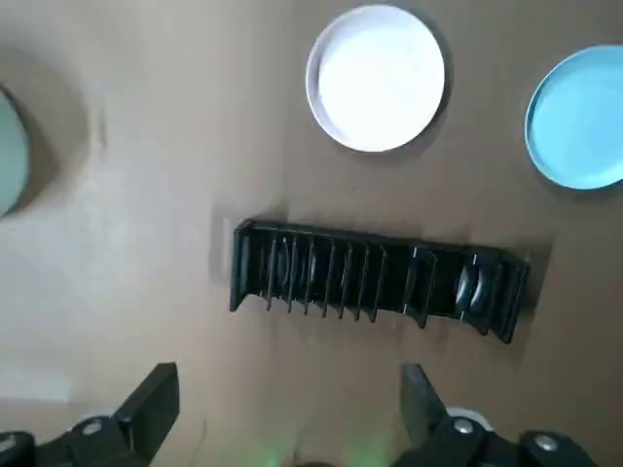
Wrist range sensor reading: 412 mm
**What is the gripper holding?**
Nothing; it's empty.

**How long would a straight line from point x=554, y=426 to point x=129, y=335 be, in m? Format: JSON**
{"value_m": 0.737}

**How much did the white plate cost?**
I can't tell its price from the photo.

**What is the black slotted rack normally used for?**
It is normally used to hold dishes such as plates upright in its slots.

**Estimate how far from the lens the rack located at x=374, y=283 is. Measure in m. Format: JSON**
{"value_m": 0.562}

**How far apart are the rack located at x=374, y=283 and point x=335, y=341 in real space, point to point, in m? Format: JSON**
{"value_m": 0.131}

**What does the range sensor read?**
412 mm

